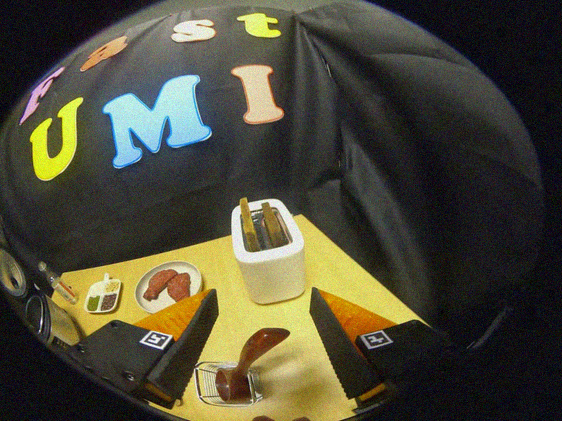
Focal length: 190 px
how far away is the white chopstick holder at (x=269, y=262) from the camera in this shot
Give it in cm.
Around 27.9 cm

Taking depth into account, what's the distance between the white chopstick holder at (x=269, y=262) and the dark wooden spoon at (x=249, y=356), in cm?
Around 16.7 cm

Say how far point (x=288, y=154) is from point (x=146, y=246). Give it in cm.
Around 68.3 cm

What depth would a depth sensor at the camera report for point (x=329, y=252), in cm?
Around 48.1 cm

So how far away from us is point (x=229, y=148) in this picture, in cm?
Around 59.1 cm

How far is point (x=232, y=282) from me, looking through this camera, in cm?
Around 40.6 cm

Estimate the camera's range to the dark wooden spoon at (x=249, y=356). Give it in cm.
Around 13.0 cm

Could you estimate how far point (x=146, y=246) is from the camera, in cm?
Around 55.0 cm

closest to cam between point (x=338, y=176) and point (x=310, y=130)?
Point (x=310, y=130)

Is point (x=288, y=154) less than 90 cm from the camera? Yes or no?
Yes

